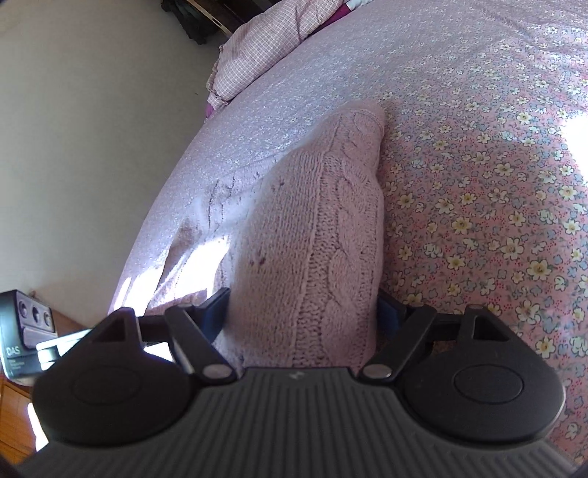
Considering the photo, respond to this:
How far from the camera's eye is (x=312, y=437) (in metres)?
0.04

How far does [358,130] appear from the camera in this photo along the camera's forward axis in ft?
0.55

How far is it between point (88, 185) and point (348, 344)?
1.83 meters

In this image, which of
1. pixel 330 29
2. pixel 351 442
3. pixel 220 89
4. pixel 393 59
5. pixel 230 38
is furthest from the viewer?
pixel 230 38

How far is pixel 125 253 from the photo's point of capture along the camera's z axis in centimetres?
145.6

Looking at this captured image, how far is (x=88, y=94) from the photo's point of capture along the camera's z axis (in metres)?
1.34

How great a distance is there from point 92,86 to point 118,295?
5.908 feet

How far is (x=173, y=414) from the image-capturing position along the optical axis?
4.0 cm

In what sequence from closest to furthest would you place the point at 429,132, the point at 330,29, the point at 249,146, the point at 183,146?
the point at 429,132, the point at 249,146, the point at 330,29, the point at 183,146

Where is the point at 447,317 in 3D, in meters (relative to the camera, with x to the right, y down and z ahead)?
(0.052, 0.031, 0.082)

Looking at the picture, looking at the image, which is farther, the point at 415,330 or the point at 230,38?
the point at 230,38

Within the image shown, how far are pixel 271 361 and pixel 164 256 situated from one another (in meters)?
0.39

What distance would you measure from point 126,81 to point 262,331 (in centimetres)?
231.8

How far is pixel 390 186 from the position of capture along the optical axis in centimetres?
17.8

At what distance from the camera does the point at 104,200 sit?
4.607 ft

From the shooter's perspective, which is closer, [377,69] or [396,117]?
[396,117]

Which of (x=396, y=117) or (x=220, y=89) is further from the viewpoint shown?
(x=220, y=89)

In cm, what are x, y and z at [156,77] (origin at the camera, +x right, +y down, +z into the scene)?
(-118.4, -125.8, 181.2)

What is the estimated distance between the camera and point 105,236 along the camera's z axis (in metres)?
1.37

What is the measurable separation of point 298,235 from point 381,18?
539mm

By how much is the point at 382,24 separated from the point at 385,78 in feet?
0.78

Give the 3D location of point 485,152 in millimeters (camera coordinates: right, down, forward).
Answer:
(114, -46, 133)

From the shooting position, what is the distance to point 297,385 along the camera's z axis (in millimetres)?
52
